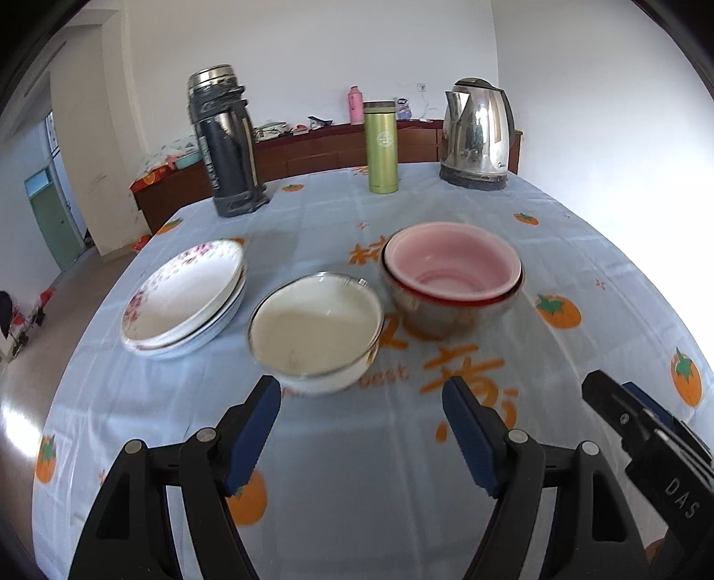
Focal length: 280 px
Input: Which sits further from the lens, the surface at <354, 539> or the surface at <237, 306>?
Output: The surface at <237, 306>.
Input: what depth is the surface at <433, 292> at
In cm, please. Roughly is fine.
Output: About 19 centimetres.
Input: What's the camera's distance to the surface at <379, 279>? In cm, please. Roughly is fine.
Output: About 31 centimetres.
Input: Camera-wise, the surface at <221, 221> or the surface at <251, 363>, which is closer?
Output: The surface at <251, 363>.
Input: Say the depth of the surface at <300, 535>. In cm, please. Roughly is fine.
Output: About 13 centimetres.
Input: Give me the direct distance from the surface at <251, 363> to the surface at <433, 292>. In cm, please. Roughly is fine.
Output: About 17 centimetres.
